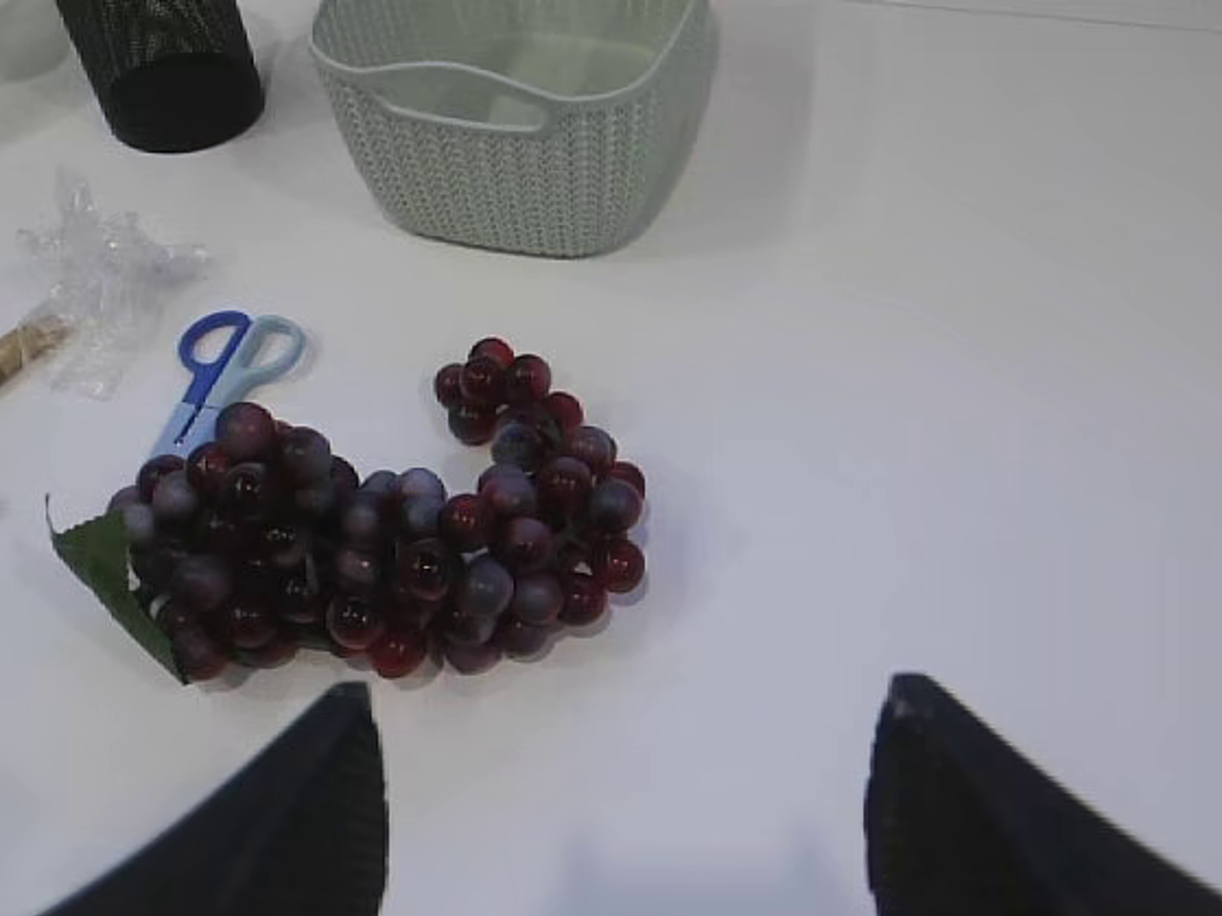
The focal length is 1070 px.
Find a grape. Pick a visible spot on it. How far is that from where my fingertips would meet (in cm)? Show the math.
Where the fingertips would meet: at (621, 708), depth ≈ 12.1 cm
Grape: at (245, 431), depth ≈ 33.2 cm
Forward = object depth - fingertip depth = 33.2 - 12.1 = 21.1 cm
Right of the fingertips ≈ -11.8 cm
Down from the fingertips ≈ -4.1 cm
Straight-line distance = √(forward² + right² + down²) = √(21.1² + (-11.8)² + (-4.1)²) = 24.5 cm
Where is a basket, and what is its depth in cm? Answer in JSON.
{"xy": [508, 125], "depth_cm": 43.1}
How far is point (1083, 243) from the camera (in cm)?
50.1
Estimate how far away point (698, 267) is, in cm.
49.2
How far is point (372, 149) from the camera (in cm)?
45.8
